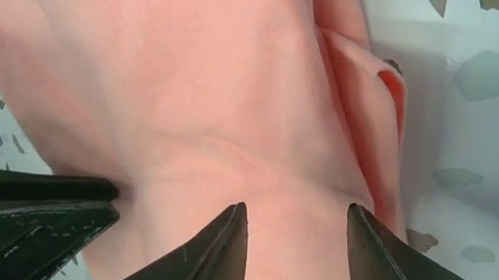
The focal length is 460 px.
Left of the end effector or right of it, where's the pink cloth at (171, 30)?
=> left
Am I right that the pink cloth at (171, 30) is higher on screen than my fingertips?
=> yes
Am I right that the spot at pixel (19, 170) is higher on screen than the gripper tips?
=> yes
